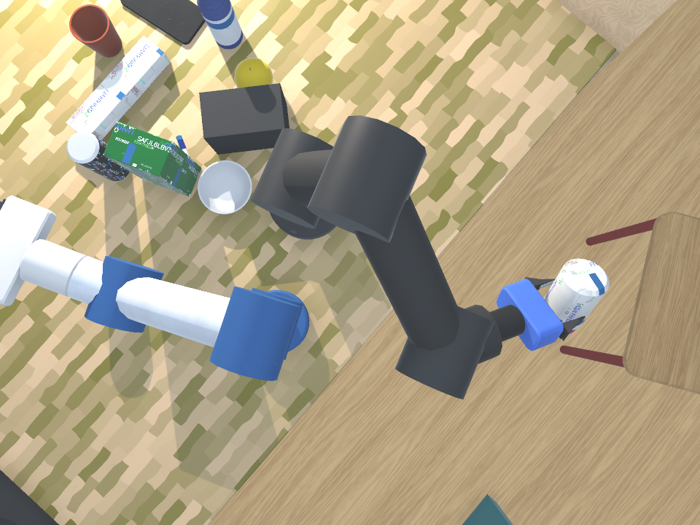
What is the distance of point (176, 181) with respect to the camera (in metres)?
0.92

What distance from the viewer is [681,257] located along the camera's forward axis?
140.4 centimetres

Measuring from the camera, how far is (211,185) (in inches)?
39.46

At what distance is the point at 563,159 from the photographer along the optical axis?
74.55 inches

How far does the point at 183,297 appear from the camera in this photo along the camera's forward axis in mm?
711

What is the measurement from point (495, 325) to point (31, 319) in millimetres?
812

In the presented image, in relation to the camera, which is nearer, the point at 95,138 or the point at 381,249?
the point at 381,249

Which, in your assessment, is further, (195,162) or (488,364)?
(488,364)

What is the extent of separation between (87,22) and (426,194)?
68.7 cm

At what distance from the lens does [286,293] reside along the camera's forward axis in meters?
0.96

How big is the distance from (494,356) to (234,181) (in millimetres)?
553

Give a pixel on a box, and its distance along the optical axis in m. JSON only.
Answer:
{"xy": [119, 89], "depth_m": 0.982}

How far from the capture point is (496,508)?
167.7cm

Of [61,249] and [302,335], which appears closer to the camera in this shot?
[61,249]

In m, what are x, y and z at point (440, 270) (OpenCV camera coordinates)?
(0.116, 0.011, 0.705)

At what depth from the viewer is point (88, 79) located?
1025 mm

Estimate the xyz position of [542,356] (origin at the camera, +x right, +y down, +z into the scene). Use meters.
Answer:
(0.650, 0.316, 1.840)

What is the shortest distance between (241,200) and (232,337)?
0.42m
